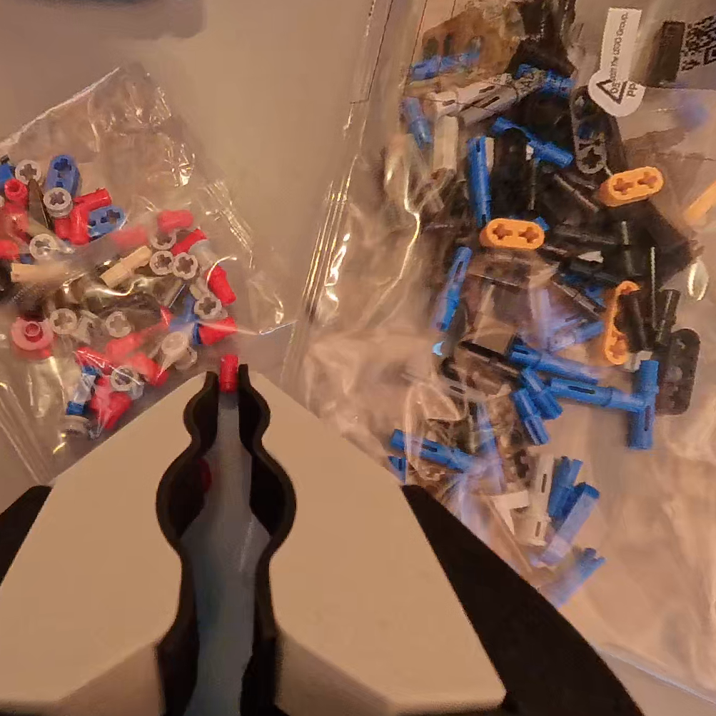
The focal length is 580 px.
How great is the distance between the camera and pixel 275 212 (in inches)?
6.67

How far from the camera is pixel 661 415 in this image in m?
0.174

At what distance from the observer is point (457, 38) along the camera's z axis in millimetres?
193

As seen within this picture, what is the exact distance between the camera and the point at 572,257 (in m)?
0.178

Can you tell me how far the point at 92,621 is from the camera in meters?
0.062

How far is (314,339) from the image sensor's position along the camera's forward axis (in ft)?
0.530

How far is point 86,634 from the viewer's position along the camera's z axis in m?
0.061

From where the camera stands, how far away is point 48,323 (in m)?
0.142
